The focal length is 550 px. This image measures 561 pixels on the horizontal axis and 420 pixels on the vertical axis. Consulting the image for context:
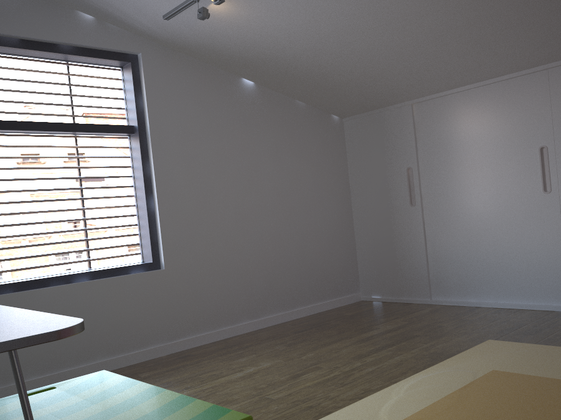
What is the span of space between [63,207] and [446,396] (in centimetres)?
262

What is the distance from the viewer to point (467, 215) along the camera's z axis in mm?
4452

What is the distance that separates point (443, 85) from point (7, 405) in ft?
12.5

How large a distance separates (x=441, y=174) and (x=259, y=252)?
1.64 meters

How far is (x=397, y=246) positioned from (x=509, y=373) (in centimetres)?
234

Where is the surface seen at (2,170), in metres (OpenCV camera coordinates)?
(-1.71, -0.24, 3.40)

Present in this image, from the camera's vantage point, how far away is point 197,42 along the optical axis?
3960 mm

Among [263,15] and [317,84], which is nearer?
[263,15]

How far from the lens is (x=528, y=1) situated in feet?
10.4

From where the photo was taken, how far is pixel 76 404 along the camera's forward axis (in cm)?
152

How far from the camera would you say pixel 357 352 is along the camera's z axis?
133 inches

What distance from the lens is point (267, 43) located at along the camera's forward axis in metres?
3.89

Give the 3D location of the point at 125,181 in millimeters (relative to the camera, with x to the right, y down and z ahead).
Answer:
(-1104, -203, 3945)

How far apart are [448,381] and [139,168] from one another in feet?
8.21

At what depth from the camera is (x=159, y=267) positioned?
3.93m

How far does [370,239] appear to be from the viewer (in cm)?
517

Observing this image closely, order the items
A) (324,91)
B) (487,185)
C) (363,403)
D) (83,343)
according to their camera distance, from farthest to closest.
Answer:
1. (324,91)
2. (487,185)
3. (83,343)
4. (363,403)

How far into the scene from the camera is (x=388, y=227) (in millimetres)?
5015

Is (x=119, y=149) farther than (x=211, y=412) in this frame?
Yes

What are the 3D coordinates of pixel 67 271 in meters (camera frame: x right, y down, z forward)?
(-1.40, 0.41, 3.61)

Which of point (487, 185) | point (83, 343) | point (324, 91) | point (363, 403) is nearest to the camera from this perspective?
point (363, 403)

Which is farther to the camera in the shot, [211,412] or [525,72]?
[525,72]

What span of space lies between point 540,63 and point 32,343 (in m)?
4.01
